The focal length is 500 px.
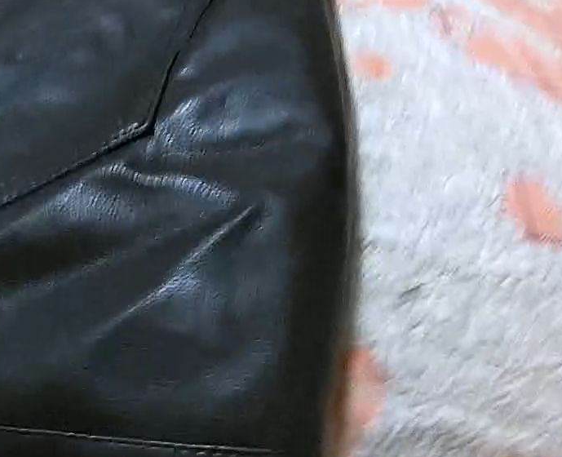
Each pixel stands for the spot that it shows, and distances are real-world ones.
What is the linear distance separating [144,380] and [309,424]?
0.036 meters

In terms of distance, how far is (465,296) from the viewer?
4.97 inches

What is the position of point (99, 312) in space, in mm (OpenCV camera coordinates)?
(-41, 19, 107)

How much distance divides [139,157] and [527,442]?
4.87 inches

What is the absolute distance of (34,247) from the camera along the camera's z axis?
0.384 feet

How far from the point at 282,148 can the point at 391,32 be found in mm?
101

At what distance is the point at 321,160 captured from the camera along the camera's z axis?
0.416 ft

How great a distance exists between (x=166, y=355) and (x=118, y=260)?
0.027m

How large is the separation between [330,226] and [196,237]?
0.031 metres

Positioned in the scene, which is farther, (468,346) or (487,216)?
(487,216)

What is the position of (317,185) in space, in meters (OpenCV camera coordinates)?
(0.009, -0.011, 0.123)

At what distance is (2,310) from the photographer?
0.355 feet

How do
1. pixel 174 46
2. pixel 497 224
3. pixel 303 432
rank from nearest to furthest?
pixel 303 432, pixel 497 224, pixel 174 46

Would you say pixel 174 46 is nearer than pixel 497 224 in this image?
No

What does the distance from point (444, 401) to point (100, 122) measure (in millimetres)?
120

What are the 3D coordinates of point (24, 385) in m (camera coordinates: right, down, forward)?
(-0.057, 0.035, 0.099)

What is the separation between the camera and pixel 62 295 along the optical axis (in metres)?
0.110

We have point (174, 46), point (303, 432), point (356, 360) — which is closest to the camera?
point (303, 432)

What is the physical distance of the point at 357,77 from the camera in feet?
0.573

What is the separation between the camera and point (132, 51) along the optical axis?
167 mm

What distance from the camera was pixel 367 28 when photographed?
0.194 m

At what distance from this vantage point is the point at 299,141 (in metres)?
0.130
